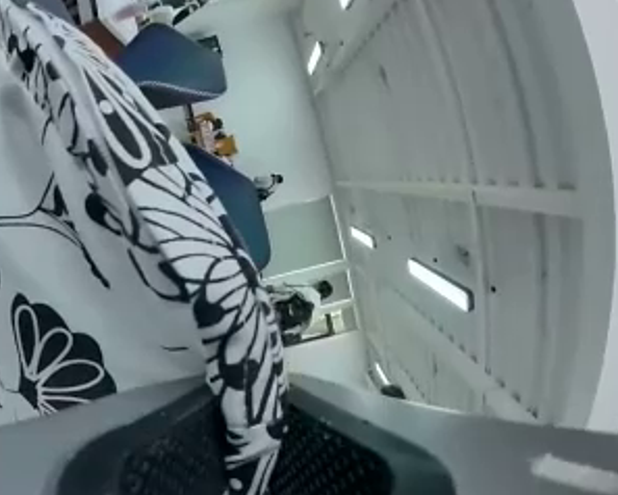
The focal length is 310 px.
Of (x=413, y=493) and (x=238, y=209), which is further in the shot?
(x=238, y=209)

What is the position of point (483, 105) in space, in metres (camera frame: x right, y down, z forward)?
(1.290, -0.985, 2.079)

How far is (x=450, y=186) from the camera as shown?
268.7cm

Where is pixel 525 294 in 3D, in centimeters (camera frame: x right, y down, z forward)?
(161.3, 35.7, 221.5)

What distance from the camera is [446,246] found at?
322.0 centimetres

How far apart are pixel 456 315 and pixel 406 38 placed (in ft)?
9.215

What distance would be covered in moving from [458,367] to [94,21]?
4.036m

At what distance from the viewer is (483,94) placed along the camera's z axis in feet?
6.681

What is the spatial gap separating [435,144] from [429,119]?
24.1cm

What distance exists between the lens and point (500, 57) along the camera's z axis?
174.2 cm

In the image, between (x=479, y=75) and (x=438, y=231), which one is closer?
(x=479, y=75)

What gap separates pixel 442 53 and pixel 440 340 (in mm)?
3060

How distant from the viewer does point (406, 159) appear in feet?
11.703

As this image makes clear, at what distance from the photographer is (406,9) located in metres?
2.426

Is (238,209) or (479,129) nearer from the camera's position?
(238,209)

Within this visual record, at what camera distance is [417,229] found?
3799 millimetres

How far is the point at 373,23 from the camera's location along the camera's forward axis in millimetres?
3033
